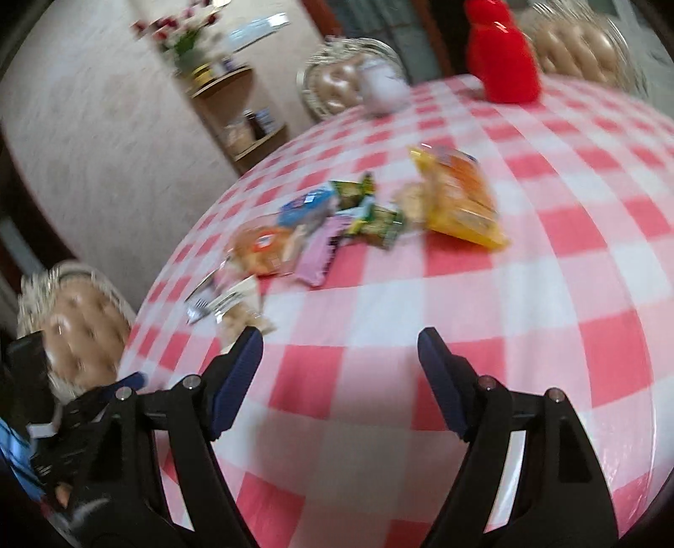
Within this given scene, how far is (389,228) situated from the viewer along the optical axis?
0.720 feet

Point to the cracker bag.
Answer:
[240, 321]

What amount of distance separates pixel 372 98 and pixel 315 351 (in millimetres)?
542

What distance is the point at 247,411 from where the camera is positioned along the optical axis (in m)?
0.171

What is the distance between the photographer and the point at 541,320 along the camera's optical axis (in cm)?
12.0

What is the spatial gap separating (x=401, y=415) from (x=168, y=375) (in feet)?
0.901

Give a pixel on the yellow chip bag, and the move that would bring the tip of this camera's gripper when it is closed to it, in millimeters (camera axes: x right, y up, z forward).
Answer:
[459, 202], offset (81, 78, 31)

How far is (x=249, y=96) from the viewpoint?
1039 millimetres

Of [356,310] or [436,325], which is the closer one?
[436,325]

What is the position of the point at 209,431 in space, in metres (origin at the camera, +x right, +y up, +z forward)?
(-0.039, -0.050, 0.058)

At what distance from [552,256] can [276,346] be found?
231mm

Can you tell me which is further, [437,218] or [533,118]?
[533,118]

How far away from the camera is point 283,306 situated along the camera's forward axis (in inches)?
9.33

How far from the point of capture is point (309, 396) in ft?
0.526

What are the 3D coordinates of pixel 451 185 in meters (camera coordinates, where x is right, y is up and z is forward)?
(0.082, 0.058, 0.171)

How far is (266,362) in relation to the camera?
19.9 centimetres

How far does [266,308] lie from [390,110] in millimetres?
511

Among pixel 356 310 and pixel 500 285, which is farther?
pixel 356 310

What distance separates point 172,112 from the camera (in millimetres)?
730
